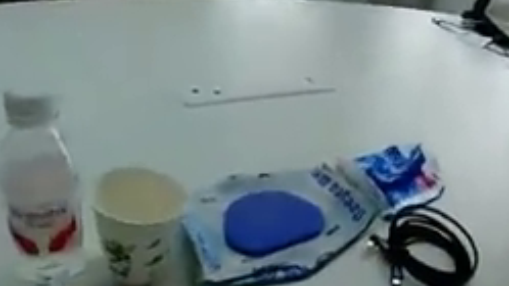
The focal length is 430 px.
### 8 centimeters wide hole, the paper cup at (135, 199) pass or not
yes

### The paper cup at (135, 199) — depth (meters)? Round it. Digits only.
0.33

